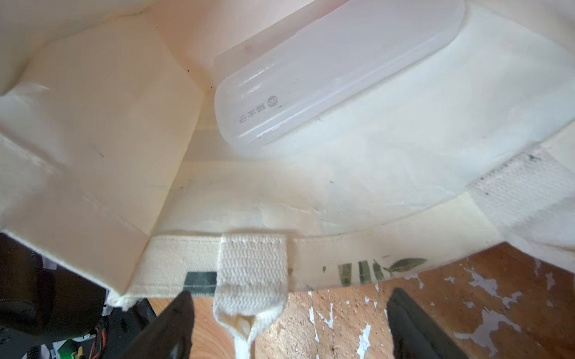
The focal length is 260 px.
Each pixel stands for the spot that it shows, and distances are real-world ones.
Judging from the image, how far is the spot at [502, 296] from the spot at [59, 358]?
43.4 centimetres
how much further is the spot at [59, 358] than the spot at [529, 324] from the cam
14.1 centimetres
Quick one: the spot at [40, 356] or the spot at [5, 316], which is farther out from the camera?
the spot at [40, 356]
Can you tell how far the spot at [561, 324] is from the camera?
16.0 centimetres
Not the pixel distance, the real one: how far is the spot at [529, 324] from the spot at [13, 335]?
37.8 centimetres
